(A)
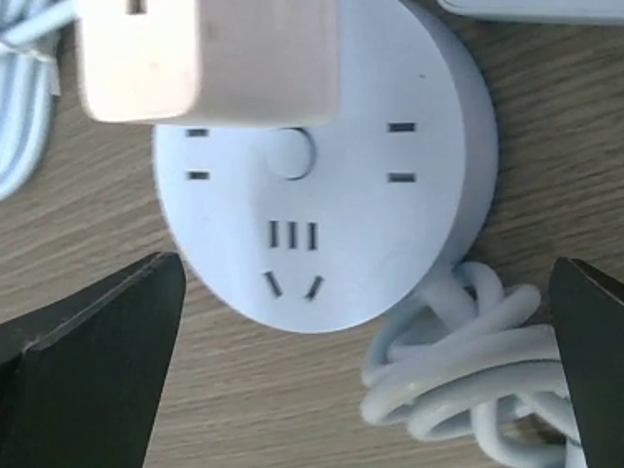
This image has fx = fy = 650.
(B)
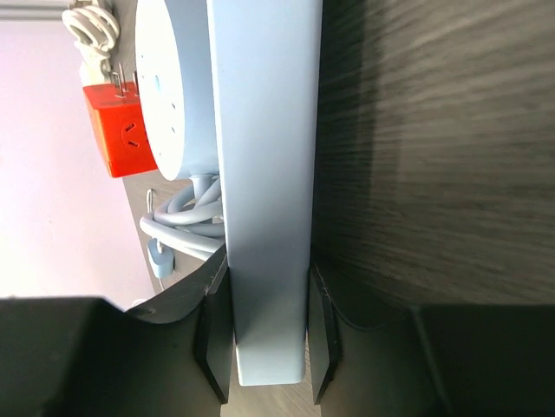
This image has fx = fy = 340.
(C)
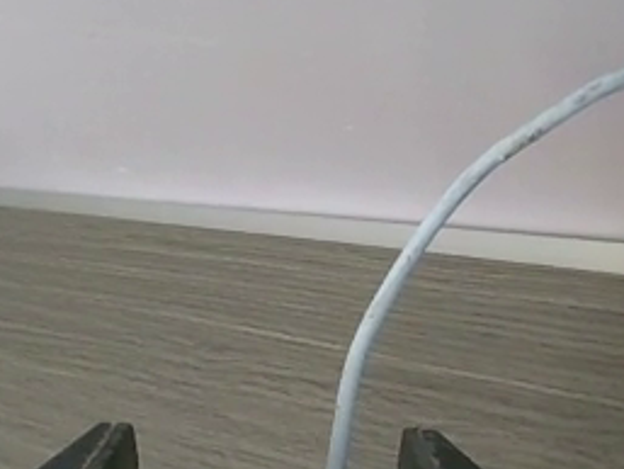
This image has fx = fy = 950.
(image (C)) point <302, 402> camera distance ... 34.2 centimetres
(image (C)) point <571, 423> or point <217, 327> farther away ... point <217, 327>
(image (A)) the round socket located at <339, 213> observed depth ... 17.4 centimetres
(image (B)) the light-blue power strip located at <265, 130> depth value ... 9.3 centimetres
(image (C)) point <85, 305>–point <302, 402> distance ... 13.7 centimetres
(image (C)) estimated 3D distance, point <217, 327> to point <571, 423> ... 15.3 centimetres
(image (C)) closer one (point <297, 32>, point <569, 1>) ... point <569, 1>
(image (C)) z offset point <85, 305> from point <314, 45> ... 14.7 centimetres
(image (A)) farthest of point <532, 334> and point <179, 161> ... point <179, 161>
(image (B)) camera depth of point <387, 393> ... 5.1 centimetres
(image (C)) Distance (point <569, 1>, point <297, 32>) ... 8.4 centimetres
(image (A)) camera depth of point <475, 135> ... 16.1 centimetres
